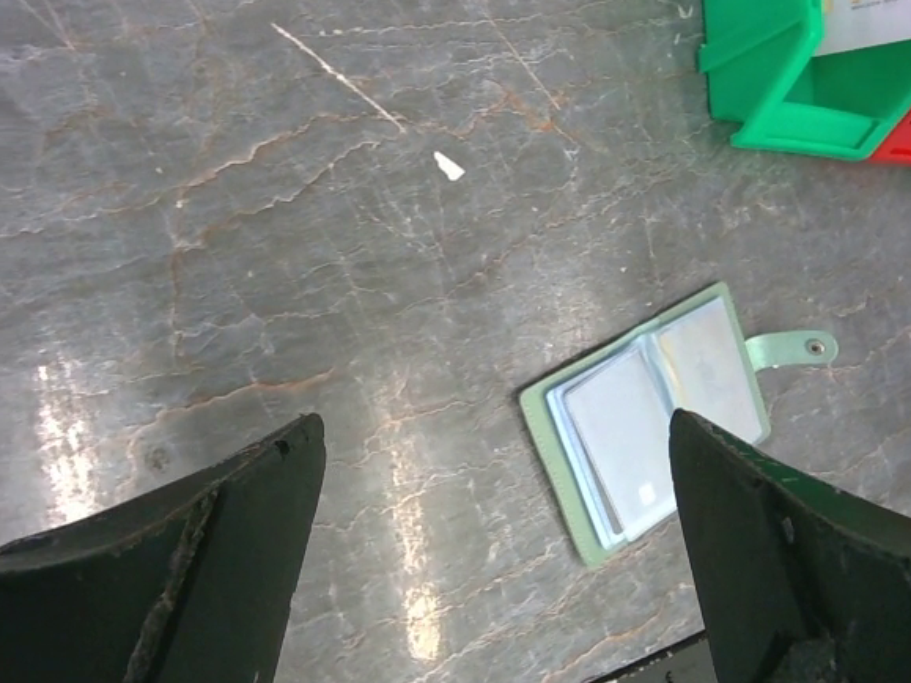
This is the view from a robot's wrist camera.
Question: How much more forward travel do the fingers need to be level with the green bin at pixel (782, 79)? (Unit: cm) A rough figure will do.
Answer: 23

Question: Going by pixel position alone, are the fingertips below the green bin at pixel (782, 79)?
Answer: yes

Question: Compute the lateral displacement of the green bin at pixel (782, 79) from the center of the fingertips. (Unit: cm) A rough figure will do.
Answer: 15 to the right

